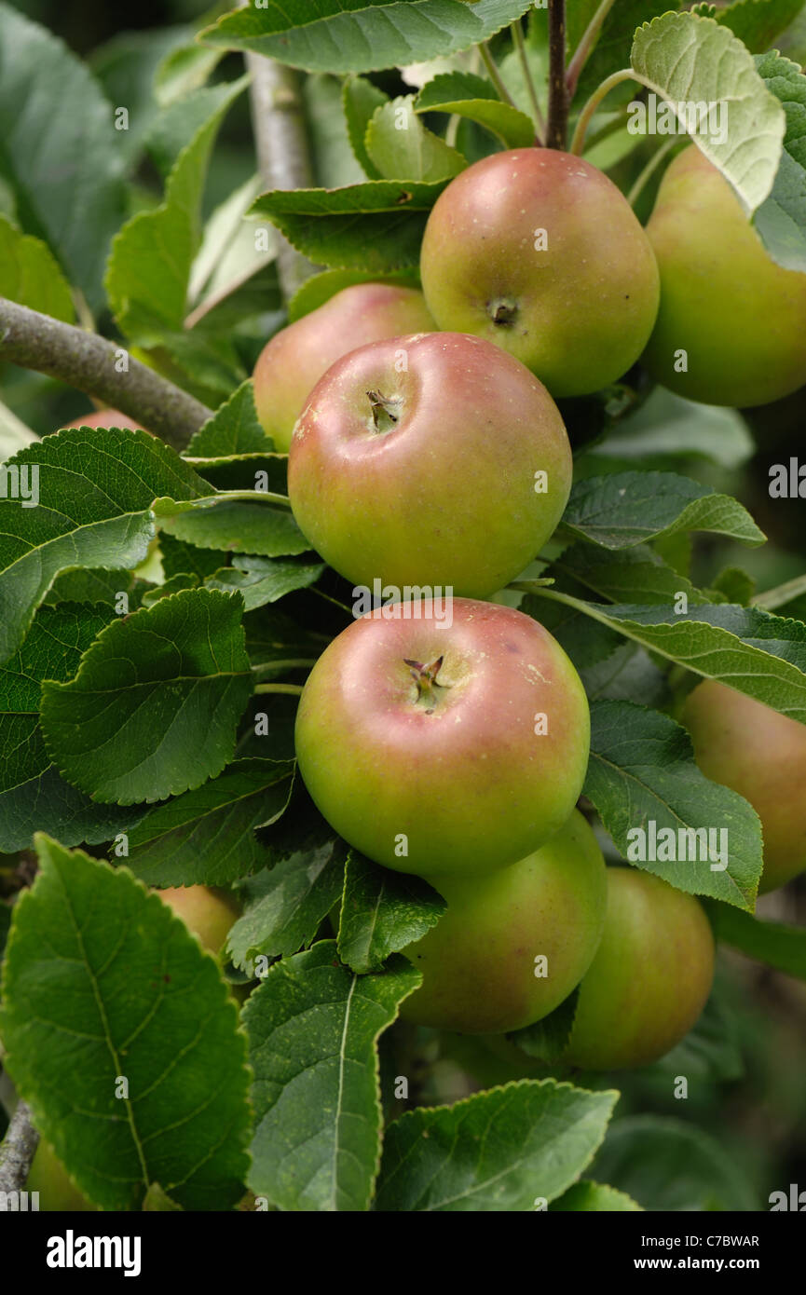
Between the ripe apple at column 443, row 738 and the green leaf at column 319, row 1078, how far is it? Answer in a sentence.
That's roughly 84 mm.
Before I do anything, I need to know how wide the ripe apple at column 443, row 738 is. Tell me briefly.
About 69 mm, judging by the image.
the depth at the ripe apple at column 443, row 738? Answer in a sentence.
It's roughly 418 mm from the lens.
